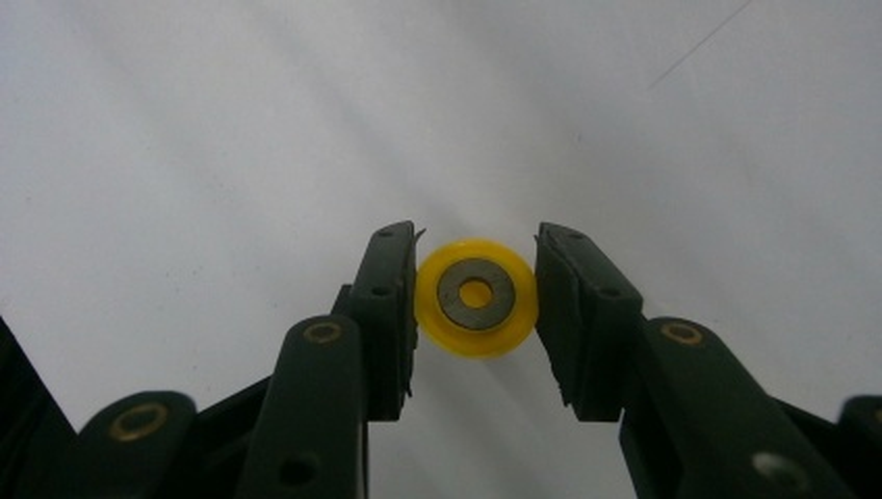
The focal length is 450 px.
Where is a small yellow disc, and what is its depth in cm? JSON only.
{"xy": [473, 342], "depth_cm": 8.9}
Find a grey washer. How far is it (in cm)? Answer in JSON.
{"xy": [475, 269], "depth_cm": 8.9}
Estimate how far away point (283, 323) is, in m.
0.142
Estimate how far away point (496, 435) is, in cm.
13.3
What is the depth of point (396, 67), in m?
0.153
